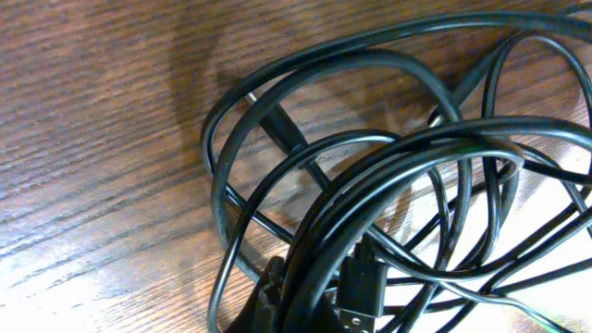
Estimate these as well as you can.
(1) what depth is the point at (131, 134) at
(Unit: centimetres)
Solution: 8.0 centimetres
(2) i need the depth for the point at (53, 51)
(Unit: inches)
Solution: 2.7 inches
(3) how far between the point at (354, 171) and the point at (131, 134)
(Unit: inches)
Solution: 2.4 inches
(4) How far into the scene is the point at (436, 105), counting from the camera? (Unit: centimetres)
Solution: 11.6 centimetres
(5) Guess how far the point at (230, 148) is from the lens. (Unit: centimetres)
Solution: 8.4 centimetres
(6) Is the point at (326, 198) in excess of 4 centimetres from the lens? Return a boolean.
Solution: True
